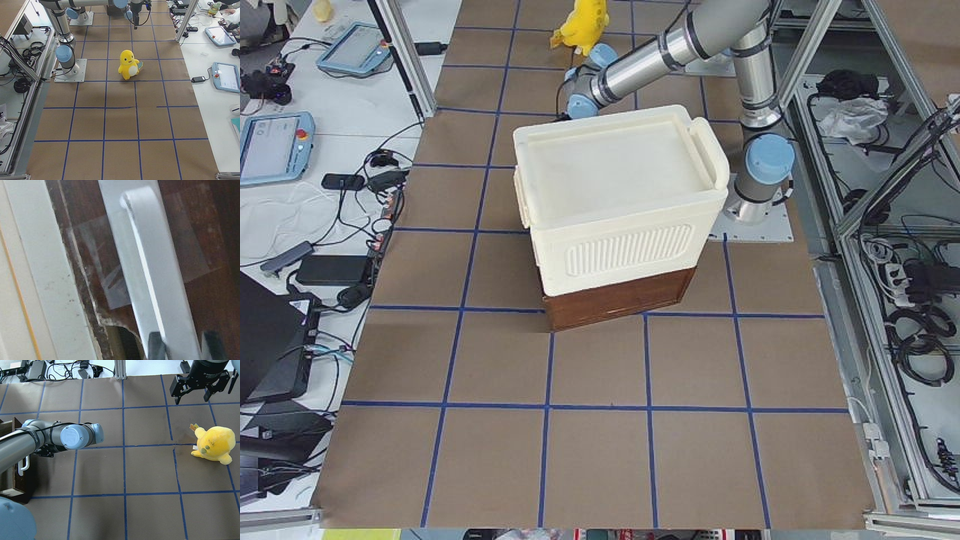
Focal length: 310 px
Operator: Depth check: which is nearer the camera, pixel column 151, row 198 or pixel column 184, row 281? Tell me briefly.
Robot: Pixel column 151, row 198 is closer to the camera.
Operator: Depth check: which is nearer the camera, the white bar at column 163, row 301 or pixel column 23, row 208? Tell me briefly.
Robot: The white bar at column 163, row 301 is closer to the camera.
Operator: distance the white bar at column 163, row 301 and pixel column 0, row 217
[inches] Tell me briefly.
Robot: Close to 6.0in.
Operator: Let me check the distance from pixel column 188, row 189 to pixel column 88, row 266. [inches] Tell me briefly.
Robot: Straight line: 3.6in.
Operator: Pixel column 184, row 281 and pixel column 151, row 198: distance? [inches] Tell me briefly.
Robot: I get 4.4in.
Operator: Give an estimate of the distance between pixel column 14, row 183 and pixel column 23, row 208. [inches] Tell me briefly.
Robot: approx 0.7in
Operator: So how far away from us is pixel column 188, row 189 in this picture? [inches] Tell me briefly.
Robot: 9.0in.
